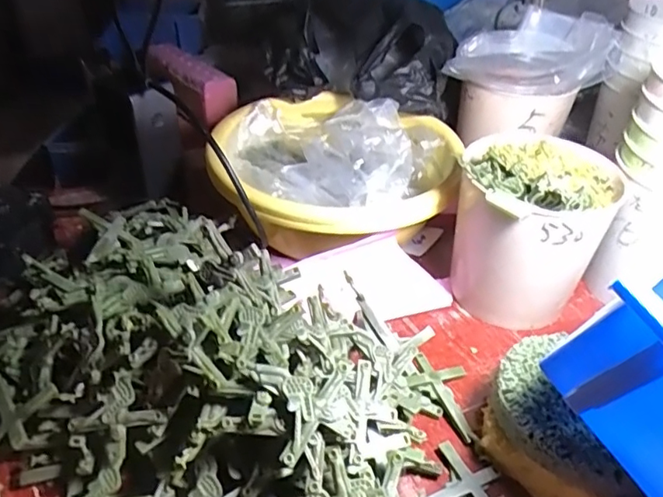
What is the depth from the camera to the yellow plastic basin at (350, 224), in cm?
50.1
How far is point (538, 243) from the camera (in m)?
0.377
